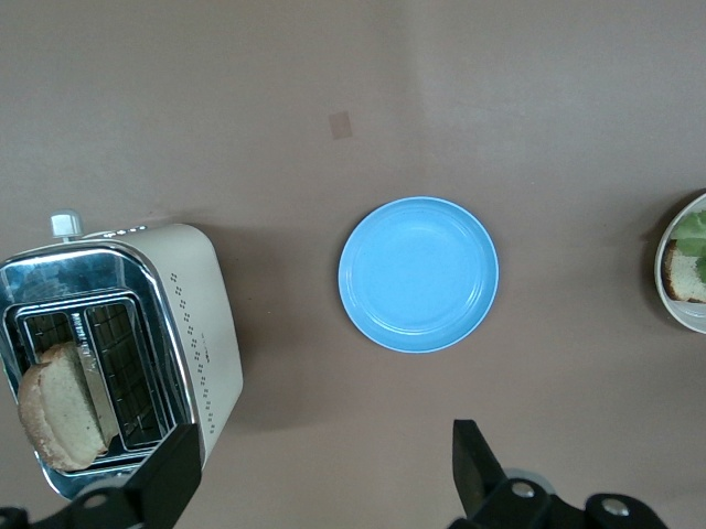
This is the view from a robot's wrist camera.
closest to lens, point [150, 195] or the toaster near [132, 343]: the toaster near [132, 343]
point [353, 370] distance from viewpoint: 58cm
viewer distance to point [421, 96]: 51cm
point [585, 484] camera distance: 62cm
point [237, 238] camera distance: 54cm
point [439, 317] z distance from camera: 55cm
